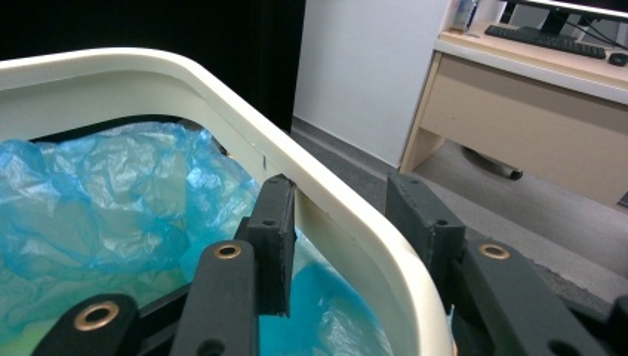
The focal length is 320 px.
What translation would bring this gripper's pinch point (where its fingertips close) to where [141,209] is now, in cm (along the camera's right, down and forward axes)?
(-8.6, 0.8, 3.2)

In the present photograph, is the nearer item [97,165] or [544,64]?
[97,165]

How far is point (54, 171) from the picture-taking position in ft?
0.448

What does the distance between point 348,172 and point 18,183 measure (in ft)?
5.294

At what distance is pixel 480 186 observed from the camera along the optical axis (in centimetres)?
171.2

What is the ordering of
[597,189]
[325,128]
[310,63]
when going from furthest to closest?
[325,128] > [310,63] > [597,189]

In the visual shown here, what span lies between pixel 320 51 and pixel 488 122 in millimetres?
881

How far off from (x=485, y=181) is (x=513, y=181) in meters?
0.170

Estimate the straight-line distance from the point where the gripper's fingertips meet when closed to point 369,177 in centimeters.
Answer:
160.8

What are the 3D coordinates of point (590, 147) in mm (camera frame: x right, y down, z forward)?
(961, -105, 1107)

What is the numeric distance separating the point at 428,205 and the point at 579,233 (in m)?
1.875

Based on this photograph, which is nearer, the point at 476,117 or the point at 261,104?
the point at 476,117

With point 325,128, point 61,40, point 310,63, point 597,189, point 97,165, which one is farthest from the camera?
point 325,128

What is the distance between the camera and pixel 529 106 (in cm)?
117.8

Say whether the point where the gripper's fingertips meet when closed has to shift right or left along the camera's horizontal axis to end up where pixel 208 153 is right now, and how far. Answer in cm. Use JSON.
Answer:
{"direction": "left", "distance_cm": 6.1}

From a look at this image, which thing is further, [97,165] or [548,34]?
[548,34]

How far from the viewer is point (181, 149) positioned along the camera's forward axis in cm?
15.6

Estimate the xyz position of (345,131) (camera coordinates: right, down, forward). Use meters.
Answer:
(0.182, -0.258, 1.787)

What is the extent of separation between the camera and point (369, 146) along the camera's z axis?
5.649 ft

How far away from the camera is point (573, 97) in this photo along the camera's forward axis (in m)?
1.079

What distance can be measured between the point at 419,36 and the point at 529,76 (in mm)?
436

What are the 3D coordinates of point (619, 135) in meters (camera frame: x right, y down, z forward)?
(1.001, -0.138, 1.044)

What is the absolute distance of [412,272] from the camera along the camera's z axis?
0.236 feet

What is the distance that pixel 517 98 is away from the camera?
47.07 inches

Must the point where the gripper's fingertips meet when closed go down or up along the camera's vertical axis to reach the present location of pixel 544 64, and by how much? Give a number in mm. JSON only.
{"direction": "up", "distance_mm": 400}

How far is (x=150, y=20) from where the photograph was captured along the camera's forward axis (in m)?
1.220

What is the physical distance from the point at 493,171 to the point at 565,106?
773 millimetres
